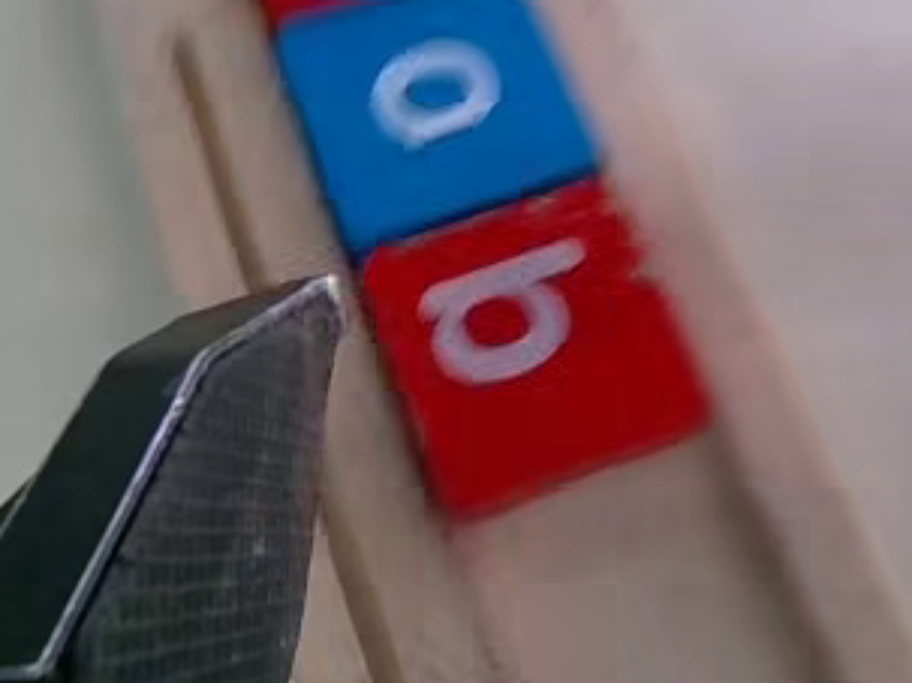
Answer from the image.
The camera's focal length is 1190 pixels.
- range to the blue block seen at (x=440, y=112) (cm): 13.7
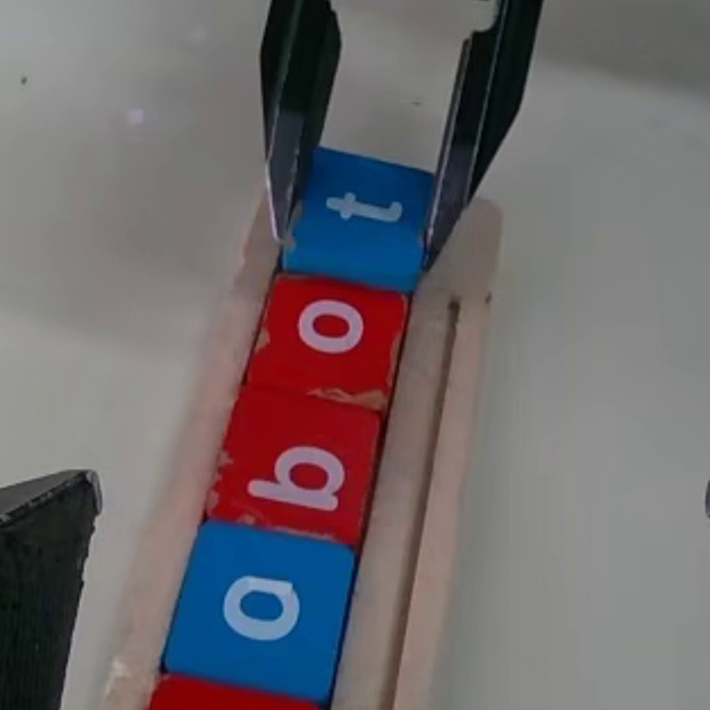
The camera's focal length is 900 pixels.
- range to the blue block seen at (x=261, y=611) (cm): 16.5
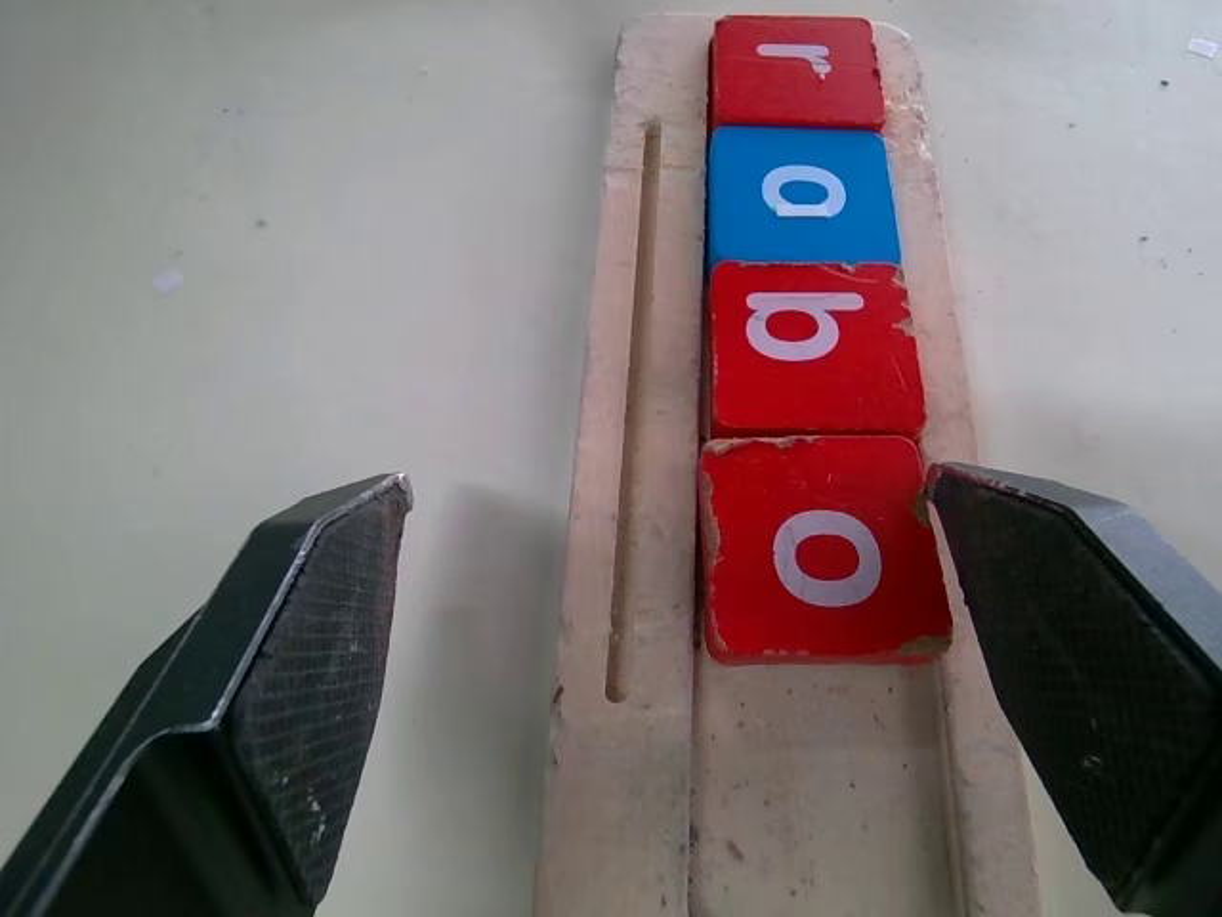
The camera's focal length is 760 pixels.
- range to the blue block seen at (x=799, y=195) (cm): 12.7
